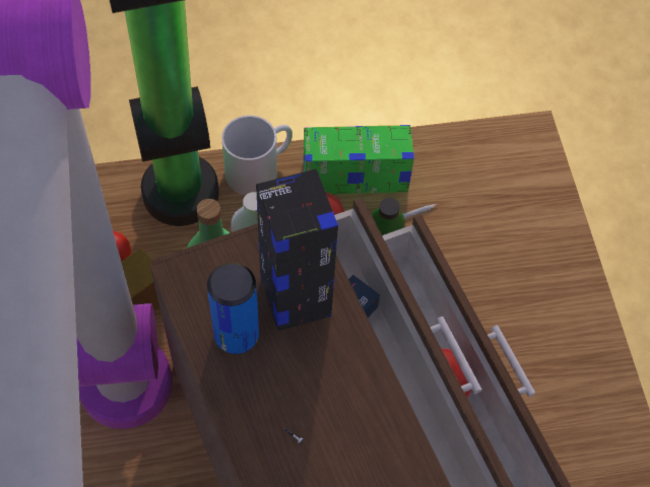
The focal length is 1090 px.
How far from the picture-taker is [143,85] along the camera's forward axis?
1407 mm

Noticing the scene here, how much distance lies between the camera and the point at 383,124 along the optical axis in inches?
112.01

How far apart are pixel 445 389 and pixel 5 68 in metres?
0.644

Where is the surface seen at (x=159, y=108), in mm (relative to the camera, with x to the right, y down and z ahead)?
(-221, -181, 1454)

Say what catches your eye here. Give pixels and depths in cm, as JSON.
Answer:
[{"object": "box", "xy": [297, 248], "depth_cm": 113.4}, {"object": "mug", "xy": [251, 144], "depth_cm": 177.7}, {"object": "can", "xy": [234, 307], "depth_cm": 116.9}]

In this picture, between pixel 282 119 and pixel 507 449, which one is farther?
pixel 282 119

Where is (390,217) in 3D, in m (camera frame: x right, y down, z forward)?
(0.096, -0.038, 1.594)

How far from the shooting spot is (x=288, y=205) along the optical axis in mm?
1130

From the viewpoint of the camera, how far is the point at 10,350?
87.0cm

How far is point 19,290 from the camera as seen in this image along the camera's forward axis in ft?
2.885

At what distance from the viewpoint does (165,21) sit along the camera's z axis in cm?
123.9

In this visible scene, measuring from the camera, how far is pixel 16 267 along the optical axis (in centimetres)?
88.3

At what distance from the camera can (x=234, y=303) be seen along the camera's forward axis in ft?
3.819

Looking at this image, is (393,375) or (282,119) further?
(282,119)

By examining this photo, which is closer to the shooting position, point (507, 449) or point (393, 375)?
point (393, 375)

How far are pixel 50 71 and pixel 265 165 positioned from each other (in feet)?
2.615

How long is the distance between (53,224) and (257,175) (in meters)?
0.820

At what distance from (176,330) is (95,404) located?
1.025ft
